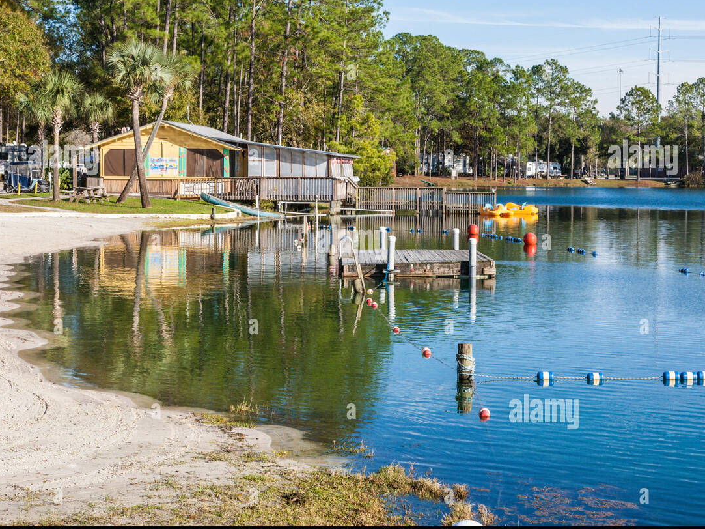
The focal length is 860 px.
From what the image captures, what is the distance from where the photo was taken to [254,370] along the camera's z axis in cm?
1547

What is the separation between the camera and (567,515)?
908cm

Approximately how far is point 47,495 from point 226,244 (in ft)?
100

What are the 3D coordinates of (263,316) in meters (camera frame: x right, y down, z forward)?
(-2.19, 1.30, 21.13)

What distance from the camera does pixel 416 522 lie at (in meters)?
8.50

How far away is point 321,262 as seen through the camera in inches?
1299

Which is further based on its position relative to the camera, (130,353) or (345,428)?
(130,353)

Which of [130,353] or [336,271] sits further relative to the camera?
[336,271]

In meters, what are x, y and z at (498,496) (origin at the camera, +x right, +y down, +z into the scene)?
(1.63, 2.60, 9.55)

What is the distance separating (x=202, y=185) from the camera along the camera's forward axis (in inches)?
2316

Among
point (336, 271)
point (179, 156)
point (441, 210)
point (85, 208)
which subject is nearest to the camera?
point (336, 271)

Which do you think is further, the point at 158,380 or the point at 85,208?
the point at 85,208

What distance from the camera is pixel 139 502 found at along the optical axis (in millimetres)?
8344

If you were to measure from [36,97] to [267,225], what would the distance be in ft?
49.7

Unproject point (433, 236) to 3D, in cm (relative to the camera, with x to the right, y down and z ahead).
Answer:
(473, -166, 5011)

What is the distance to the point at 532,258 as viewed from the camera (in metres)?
37.7

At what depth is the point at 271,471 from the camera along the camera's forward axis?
9.76 meters

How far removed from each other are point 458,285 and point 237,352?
41.9 feet

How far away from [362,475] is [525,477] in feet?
6.72

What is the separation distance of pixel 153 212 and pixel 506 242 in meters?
20.4

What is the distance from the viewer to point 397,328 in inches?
798

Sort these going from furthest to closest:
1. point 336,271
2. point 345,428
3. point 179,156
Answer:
point 179,156 > point 336,271 > point 345,428

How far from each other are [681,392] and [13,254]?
82.1 ft
